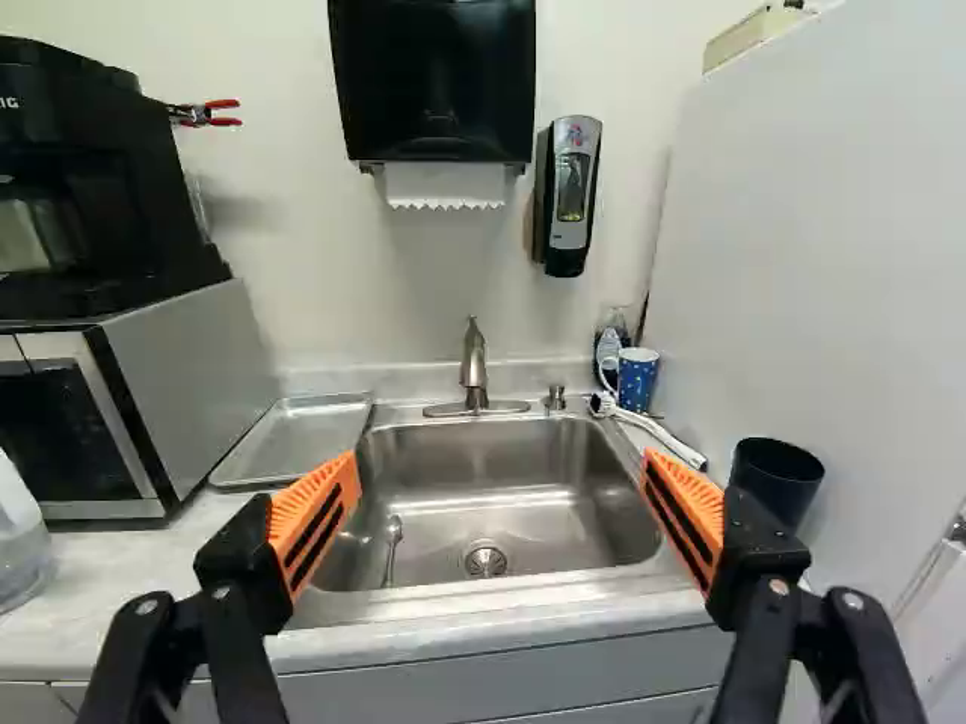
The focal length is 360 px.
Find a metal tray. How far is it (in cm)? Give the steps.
Position in the image: (304, 430)
Edge pixels: (209, 480), (370, 395)
Apparent size = sqrt((370 - 209)^2 + (480 - 395)^2) = 182 px
Actual size ≈ 36.8 cm
Distance from the camera = focal length * actual size / apparent size = 360 * 36.8 / 182 = 72.8 cm
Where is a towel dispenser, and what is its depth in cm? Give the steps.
Position in the image: (433, 74)
Edge pixels: (337, 85), (533, 85)
Apparent size = 533 - 337 = 196 px
Actual size ≈ 28.5 cm
Distance from the camera = focal length * actual size / apparent size = 360 * 28.5 / 196 = 52.3 cm
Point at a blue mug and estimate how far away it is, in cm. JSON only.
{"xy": [639, 362], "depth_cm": 78.8}
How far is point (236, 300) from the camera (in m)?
0.76
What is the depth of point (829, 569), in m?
0.43
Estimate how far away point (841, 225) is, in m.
0.40
